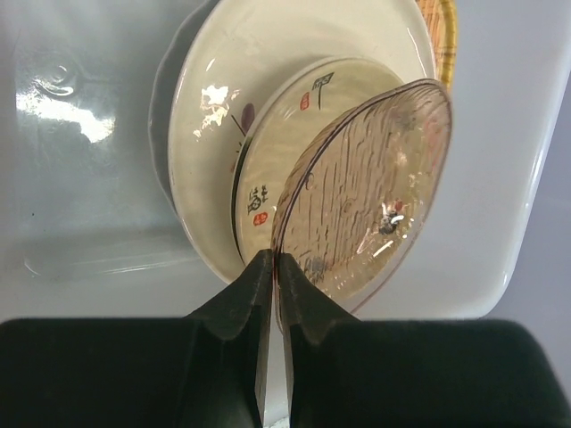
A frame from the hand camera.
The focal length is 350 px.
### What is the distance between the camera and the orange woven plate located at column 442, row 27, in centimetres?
25.7

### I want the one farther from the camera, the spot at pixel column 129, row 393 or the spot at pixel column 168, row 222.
spot at pixel column 168, row 222

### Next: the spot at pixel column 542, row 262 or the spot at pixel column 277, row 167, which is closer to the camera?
spot at pixel column 277, row 167

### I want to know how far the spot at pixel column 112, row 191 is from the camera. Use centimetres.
21.4

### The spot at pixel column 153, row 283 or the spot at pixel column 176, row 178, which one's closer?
spot at pixel column 176, row 178

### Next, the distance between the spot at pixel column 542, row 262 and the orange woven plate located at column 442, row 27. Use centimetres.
51.1

